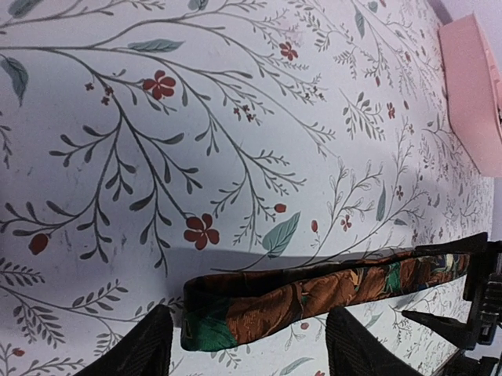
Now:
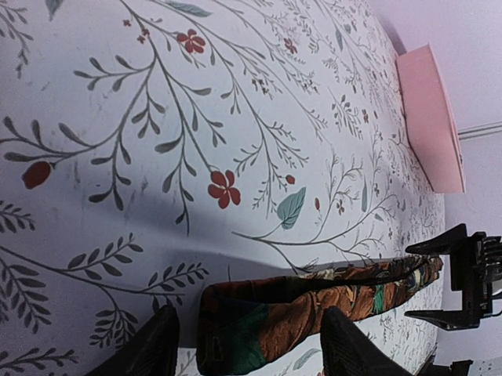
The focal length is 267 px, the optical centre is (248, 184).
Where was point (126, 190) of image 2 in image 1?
[109, 247]
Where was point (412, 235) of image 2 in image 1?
[447, 229]
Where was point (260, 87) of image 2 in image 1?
[245, 114]
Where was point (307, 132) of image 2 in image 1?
[305, 151]
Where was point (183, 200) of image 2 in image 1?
[160, 248]
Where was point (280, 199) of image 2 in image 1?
[266, 230]
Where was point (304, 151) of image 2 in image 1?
[301, 173]
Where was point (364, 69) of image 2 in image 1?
[393, 52]
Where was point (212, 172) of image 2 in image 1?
[187, 219]
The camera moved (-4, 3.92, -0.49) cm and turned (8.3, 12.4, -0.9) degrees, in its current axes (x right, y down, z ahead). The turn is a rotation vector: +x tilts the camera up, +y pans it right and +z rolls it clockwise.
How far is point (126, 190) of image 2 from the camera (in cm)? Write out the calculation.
In image 1: (109, 247)
Lens distortion: too large to triangulate
Estimated depth ~ 9.2 cm
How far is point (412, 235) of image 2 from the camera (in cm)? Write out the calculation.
In image 1: (447, 229)
Lens distortion: too large to triangulate
Estimated depth ~ 35.5 cm
